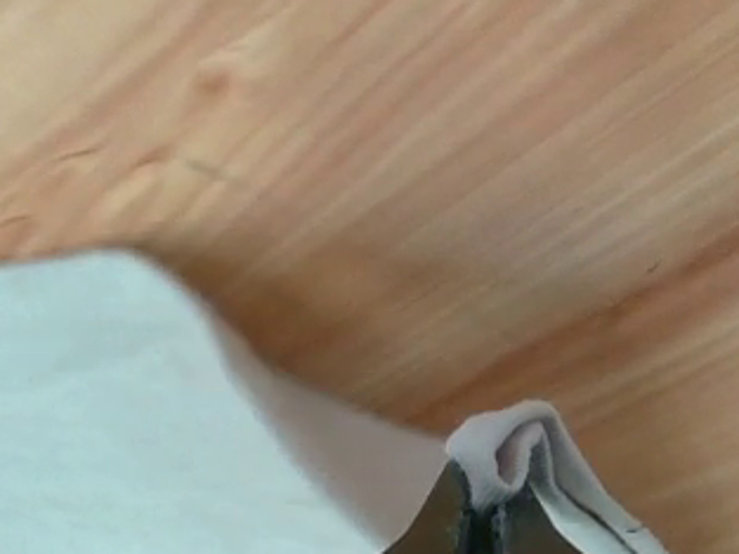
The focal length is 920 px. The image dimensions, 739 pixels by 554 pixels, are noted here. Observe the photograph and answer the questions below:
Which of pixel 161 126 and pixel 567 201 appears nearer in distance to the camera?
pixel 567 201

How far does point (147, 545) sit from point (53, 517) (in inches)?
1.51

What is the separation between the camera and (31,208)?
0.303 metres

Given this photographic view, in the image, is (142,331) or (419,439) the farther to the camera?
(142,331)

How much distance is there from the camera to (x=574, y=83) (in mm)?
224

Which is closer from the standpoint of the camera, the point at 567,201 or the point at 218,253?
the point at 567,201

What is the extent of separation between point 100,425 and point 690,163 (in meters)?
0.204

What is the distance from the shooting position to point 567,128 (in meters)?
0.226

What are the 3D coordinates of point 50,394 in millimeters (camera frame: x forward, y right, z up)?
(316, -104, -40)

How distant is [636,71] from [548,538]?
5.60 inches

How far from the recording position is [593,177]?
0.738 ft

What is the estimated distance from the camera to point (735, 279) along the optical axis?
0.214 meters

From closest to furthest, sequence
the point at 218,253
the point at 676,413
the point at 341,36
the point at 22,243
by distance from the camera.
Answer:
the point at 676,413
the point at 341,36
the point at 218,253
the point at 22,243

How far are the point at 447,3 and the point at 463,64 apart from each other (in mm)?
15

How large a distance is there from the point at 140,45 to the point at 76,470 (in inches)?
5.55

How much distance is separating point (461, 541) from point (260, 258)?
0.171m

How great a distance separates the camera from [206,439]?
291 mm

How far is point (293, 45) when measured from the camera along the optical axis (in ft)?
0.835

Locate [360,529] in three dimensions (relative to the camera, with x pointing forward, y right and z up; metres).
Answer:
(0.272, -0.003, -0.076)

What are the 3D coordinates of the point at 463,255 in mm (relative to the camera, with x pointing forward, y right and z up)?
(243, 25, 5)

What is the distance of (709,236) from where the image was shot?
215 mm

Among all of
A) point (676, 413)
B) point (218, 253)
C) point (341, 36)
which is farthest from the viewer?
point (218, 253)

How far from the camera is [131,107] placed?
0.921 ft
